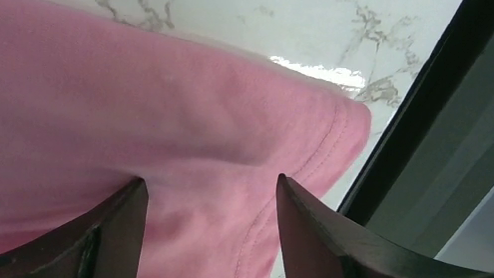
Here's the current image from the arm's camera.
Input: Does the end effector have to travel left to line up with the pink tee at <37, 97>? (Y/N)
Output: Y
